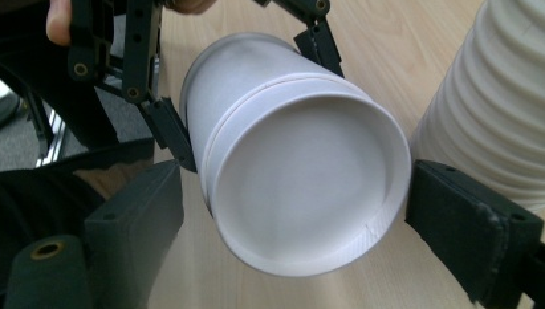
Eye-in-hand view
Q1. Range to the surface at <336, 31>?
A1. I'd say 308 millimeters.

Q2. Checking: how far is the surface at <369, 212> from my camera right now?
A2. About 99 millimeters from the camera.

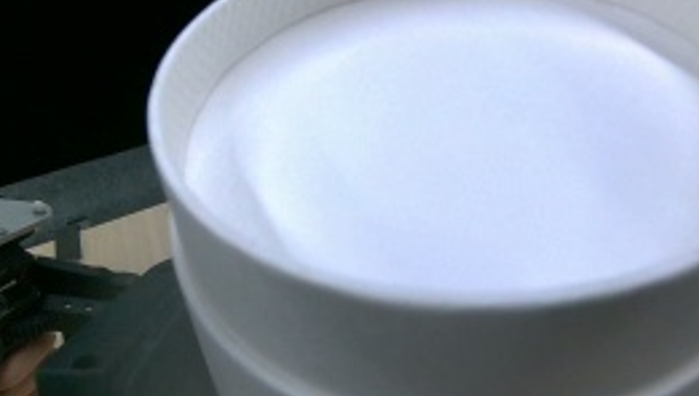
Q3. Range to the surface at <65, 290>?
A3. I'd say 318 millimeters.

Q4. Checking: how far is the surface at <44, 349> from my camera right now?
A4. About 319 millimeters from the camera.

